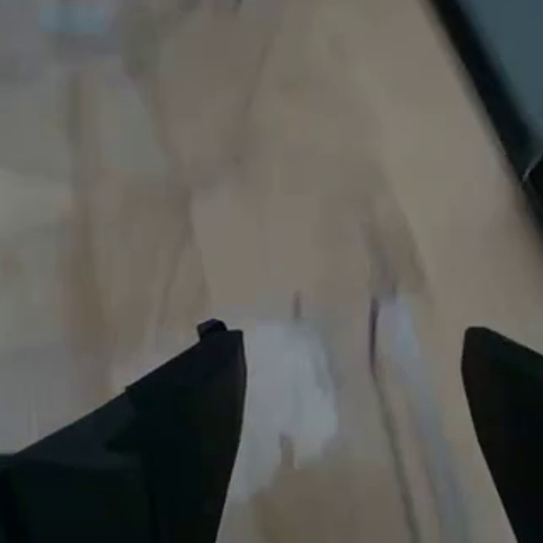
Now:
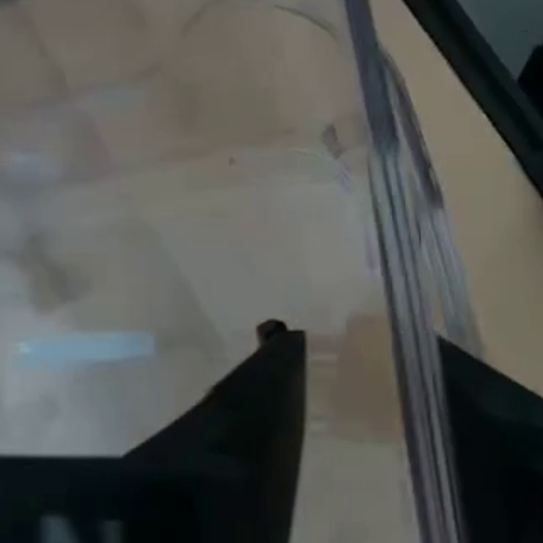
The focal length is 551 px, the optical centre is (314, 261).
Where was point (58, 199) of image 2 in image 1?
[108, 90]
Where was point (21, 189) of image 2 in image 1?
[82, 76]
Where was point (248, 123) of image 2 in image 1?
[281, 73]
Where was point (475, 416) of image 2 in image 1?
on the gripper
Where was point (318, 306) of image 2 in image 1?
[292, 220]
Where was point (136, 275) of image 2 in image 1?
[146, 158]
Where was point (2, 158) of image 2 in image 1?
[77, 53]
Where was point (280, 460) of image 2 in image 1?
on the gripper
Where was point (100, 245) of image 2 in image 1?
[127, 129]
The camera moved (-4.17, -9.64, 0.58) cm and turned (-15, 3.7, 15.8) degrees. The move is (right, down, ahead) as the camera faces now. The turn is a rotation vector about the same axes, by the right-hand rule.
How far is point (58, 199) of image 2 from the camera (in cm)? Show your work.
In image 1: (108, 90)
Lens distortion: small
Corrected for the turn = (108, 90) rotated by (15, -3.7, -15.8) degrees = (-26, -11)
Shift in y = -11 - 199 = -210 px
Pixels from centre = -11 - 261 = -272 px
Depth = (focal length · move down - pixels from centre · move ahead) / shift = (551 · (-9.64) - (-272) · 0.58) / (-210) = (-5311.64 - (-157.76)) / (-210) = -5153.88 / (-210) = 24.5 cm
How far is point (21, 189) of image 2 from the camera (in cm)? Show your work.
In image 1: (82, 76)
Lens distortion: small
Corrected for the turn = (82, 76) rotated by (15, -3.7, -15.8) degrees = (-63, -21)
Shift in y = -21 - 189 = -210 px
Pixels from centre = -21 - 261 = -282 px
Depth = (focal length · move down - pixels from centre · move ahead) / shift = (551 · (-9.64) - (-282) · 0.58) / (-210) = (-5311.64 - (-163.56)) / (-210) = -5148.08 / (-210) = 24.5 cm
